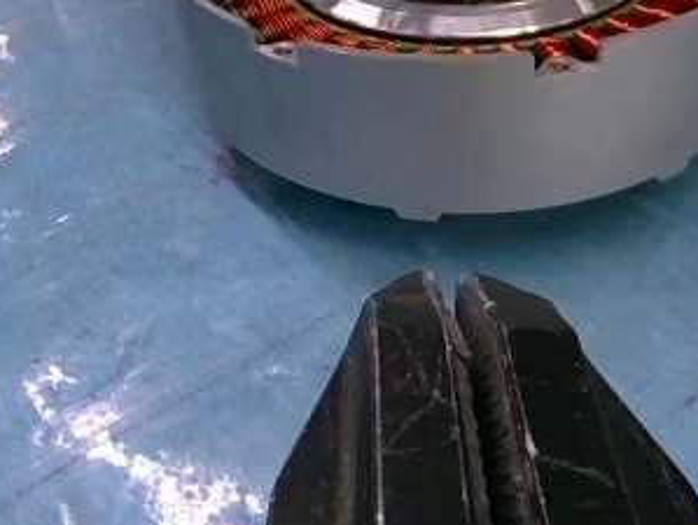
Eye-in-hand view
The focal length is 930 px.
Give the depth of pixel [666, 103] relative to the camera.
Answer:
0.119 m
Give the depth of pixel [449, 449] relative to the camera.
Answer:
0.069 m
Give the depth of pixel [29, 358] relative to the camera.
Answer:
0.128 m
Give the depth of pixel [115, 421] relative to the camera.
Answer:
0.119 m
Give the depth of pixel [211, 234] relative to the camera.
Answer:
0.142 m
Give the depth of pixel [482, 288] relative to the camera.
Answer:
0.093 m
